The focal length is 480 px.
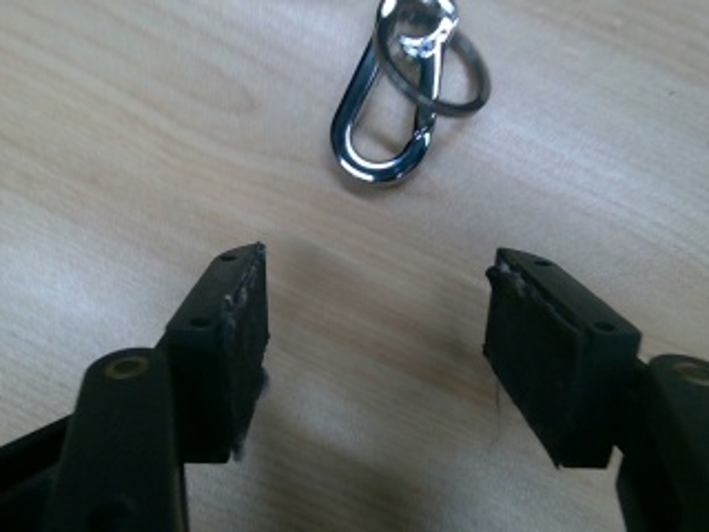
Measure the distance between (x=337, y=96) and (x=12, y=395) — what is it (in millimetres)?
109

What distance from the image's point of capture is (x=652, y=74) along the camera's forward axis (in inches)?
4.74

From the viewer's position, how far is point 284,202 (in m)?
0.117

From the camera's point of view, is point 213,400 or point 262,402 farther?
point 262,402

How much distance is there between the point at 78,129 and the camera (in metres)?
0.117

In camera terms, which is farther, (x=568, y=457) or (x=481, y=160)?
(x=481, y=160)

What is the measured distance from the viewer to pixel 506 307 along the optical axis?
0.300ft

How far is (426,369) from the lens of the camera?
4.63 inches

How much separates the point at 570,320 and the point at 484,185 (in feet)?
0.174

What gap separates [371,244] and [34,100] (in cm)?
9.1

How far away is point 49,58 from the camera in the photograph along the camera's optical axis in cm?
11.6

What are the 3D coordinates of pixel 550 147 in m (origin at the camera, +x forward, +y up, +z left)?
(0.119, 0.029, -0.048)

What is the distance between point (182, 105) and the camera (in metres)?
0.118

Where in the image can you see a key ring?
(437, 58)

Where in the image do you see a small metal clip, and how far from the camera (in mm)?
(386, 131), 118 mm

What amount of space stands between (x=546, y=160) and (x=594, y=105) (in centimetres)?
1.8

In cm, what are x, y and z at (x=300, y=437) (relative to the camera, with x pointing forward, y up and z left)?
(11.7, -4.2, 1.3)

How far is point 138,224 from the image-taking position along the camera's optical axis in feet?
0.384

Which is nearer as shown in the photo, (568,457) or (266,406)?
(568,457)
